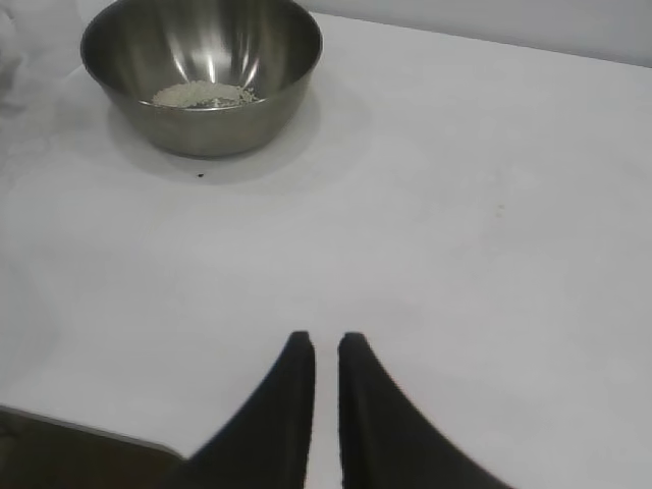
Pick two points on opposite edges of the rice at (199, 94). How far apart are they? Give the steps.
Physical span ≈ 9.9 cm
Opposite edges: (155, 95), (252, 93)
Span in the image = √((252 - 155)² + (95 - 93)²) = 97 px
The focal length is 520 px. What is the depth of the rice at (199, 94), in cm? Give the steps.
Distance from the camera = focal length × physical span / span in the image = 520 × 9.9 / 97 = 53.1 cm
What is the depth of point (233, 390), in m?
0.344
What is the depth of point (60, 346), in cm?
35.7
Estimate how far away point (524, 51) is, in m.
0.651
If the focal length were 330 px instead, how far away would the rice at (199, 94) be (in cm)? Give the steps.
Distance from the camera = focal length × physical span / span in the image = 330 × 9.9 / 97 = 33.7 cm
